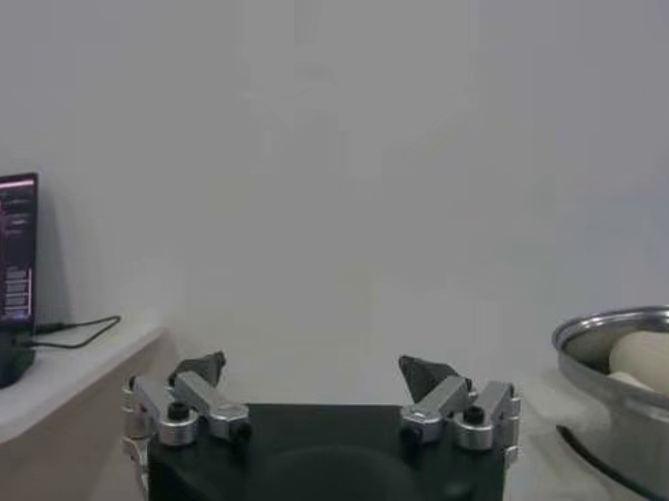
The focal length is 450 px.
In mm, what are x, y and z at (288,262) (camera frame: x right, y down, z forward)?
(-71, 17, 675)

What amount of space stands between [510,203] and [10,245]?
747 millimetres

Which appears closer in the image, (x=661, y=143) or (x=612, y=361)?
(x=612, y=361)

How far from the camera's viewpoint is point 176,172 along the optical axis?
0.673 m

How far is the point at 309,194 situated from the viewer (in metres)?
0.666

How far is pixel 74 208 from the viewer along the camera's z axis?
0.684 m

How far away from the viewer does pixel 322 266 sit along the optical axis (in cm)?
67.3

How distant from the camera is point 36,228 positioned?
2.130 feet

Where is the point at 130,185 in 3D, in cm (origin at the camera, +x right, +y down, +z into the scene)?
(-32.1, -10.2, 67.8)

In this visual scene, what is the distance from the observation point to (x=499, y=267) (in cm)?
66.1

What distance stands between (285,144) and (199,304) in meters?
0.278

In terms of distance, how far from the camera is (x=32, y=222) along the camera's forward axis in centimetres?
64.9

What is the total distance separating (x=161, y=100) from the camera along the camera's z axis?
26.26 inches

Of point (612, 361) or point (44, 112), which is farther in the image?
point (44, 112)

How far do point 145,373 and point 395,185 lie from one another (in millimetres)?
490

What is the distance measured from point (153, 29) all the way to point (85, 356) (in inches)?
19.22

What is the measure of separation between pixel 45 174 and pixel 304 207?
0.425 meters

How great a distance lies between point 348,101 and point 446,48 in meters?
0.153

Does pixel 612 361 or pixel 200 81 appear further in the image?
pixel 200 81

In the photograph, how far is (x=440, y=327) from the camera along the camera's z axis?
0.671 meters

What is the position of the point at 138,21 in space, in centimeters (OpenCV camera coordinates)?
(-30.1, -35.2, 66.1)
